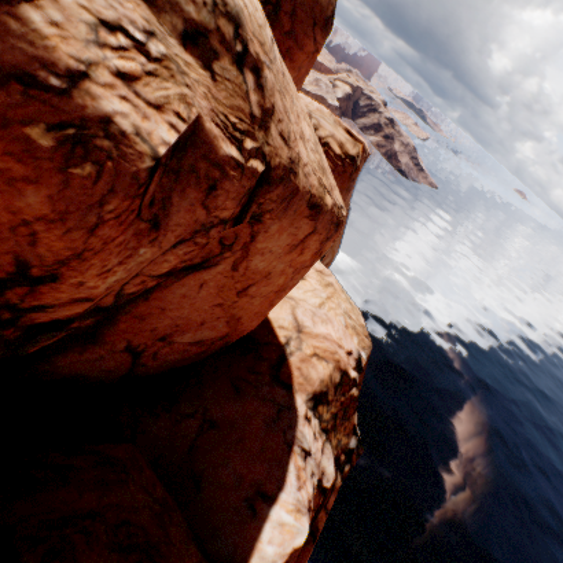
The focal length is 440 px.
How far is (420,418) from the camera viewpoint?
5054cm

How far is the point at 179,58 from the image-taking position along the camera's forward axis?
8721mm

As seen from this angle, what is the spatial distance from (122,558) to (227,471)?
20.0 feet

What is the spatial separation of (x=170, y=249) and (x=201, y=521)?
1047 centimetres

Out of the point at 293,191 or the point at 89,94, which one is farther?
the point at 293,191

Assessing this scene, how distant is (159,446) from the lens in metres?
16.4

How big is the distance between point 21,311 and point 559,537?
62.4m

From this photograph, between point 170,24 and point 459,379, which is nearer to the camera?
point 170,24

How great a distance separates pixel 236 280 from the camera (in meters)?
14.7

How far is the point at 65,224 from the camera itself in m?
6.94

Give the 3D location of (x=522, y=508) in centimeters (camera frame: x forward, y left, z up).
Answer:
(5035, -2717, -2511)

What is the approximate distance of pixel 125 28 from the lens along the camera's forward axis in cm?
759

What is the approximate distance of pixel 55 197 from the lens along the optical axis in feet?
21.3

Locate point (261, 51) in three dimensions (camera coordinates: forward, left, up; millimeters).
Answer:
(11461, 525, 6324)

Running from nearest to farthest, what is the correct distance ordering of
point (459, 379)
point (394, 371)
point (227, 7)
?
point (227, 7)
point (394, 371)
point (459, 379)

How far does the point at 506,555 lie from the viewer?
4373 centimetres

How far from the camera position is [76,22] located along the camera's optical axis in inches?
263

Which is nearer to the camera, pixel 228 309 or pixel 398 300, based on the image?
pixel 228 309

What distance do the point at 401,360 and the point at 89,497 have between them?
49475 millimetres

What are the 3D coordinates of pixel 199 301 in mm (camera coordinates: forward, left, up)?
(14480, 2547, -547)

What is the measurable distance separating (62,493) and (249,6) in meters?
12.7

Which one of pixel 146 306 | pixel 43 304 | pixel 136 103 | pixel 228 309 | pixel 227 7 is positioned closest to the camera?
pixel 136 103

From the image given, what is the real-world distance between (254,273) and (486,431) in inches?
2111
